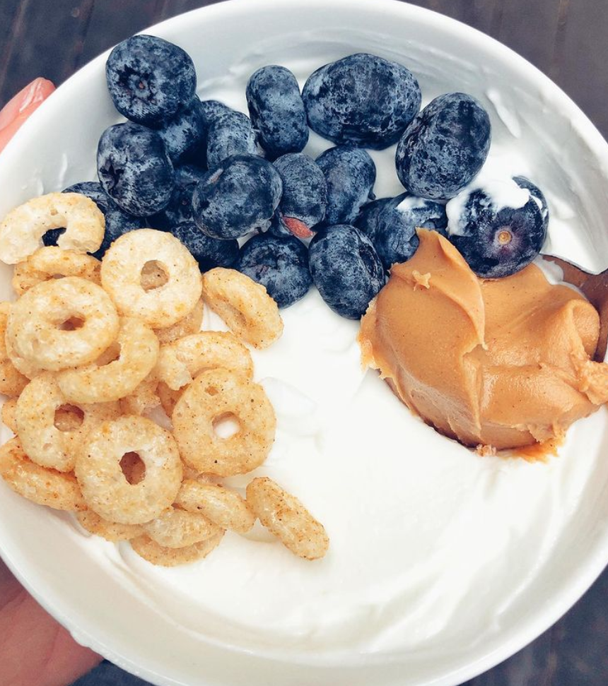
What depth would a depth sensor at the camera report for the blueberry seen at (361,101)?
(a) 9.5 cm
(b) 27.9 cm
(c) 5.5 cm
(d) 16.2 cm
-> d
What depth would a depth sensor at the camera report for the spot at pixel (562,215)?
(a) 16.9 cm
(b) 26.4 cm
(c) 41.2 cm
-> a
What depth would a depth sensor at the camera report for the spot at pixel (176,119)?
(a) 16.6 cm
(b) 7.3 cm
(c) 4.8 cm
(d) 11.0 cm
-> a
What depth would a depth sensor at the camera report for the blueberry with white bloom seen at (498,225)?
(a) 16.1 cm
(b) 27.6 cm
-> a
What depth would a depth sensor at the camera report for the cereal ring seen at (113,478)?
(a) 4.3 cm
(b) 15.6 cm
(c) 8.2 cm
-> b
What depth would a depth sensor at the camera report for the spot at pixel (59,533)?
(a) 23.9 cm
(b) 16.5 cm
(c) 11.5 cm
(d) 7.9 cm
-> b
